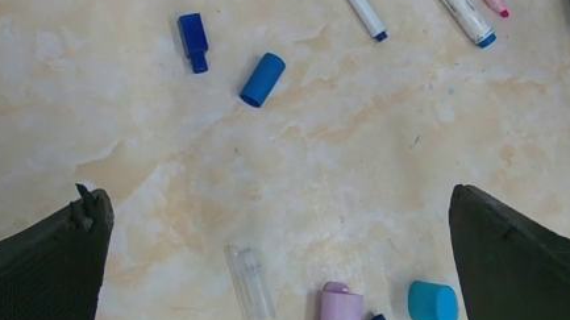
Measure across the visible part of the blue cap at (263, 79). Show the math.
True size ≈ 3.3 cm
Opposite edges: (249, 103), (277, 57)
Size in pixels = sqrt((277 - 249)^2 + (103 - 57)^2) = 54 px
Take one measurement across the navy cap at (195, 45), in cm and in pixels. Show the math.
True size ≈ 3.3 cm
Opposite edges: (188, 15), (202, 71)
Size in pixels = sqrt((202 - 188)^2 + (71 - 15)^2) = 58 px
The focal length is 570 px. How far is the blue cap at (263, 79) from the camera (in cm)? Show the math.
Distance from the camera = focal length * true size / size in pixels = 570 * 3.3 / 54 = 34.8 cm
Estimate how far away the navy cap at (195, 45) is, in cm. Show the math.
Distance from the camera = focal length * true size / size in pixels = 570 * 3.3 / 58 = 32.4 cm
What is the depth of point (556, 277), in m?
0.090
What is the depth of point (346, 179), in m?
0.353
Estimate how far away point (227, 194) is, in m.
0.328
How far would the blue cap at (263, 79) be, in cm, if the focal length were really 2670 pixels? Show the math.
Distance from the camera = focal length * true size / size in pixels = 2670 * 3.3 / 54 = 163.2 cm
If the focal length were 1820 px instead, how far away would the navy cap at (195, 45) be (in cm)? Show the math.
Distance from the camera = focal length * true size / size in pixels = 1820 * 3.3 / 58 = 103.6 cm
